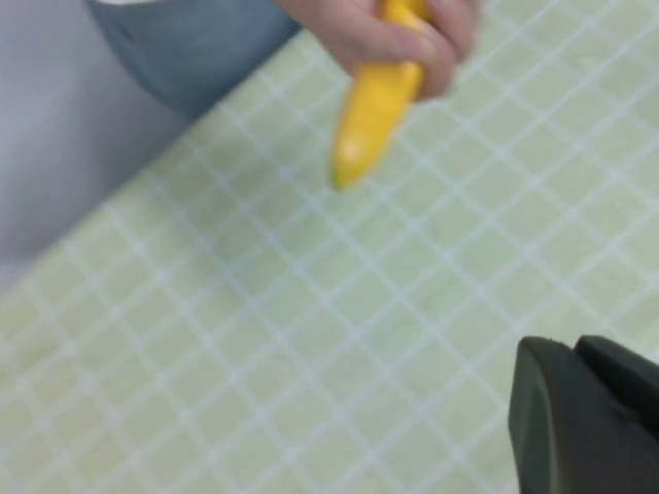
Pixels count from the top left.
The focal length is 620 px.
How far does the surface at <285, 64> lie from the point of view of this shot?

25.1 in

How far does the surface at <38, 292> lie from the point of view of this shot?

23.5 in

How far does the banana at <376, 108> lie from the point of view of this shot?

13.6 in

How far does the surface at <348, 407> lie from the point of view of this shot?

19.3 in

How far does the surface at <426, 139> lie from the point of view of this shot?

22.4 in

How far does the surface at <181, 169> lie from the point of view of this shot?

24.3 in

